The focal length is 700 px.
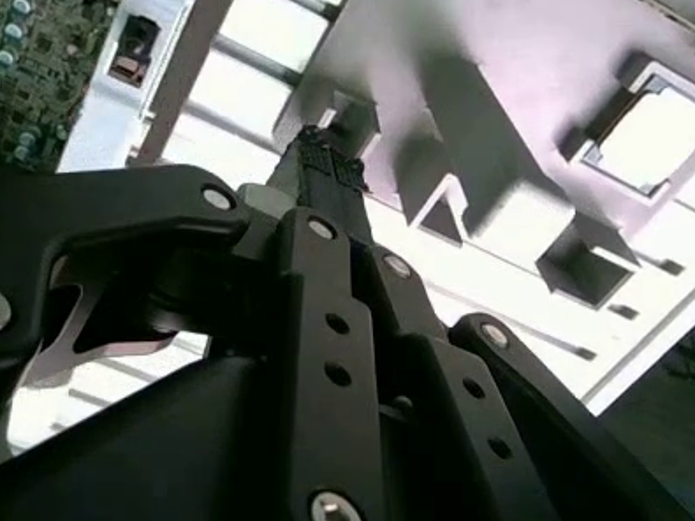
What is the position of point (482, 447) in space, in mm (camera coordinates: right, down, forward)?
(16, 22, 85)

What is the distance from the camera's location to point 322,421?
76 mm

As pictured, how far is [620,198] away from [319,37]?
0.195m

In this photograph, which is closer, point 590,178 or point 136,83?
point 136,83

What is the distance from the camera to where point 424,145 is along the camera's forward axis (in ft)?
1.269

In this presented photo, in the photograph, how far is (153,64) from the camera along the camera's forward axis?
187 mm

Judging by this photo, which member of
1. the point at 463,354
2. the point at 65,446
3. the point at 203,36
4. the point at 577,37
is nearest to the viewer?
the point at 65,446

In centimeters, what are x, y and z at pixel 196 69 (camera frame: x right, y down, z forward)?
(-7.6, -9.6, 34.3)

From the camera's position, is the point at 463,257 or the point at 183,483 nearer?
the point at 183,483

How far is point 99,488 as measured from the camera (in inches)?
2.44

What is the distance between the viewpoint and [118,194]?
9.9 cm

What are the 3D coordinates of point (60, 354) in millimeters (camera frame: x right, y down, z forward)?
(-40, 13, 94)

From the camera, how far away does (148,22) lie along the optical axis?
0.589 feet

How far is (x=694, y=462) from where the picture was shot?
1.850 m

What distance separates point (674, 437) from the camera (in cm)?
179.1

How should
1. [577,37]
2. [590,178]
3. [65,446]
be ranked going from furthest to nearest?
1. [590,178]
2. [577,37]
3. [65,446]

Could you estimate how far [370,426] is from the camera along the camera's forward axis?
7.9 centimetres

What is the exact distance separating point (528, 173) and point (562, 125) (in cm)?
14.9

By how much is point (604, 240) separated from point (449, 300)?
0.102 m

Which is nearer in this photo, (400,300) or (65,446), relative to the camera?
(65,446)

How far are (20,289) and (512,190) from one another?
19.7 cm

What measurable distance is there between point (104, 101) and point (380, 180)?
227 millimetres

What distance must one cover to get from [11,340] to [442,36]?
0.321m
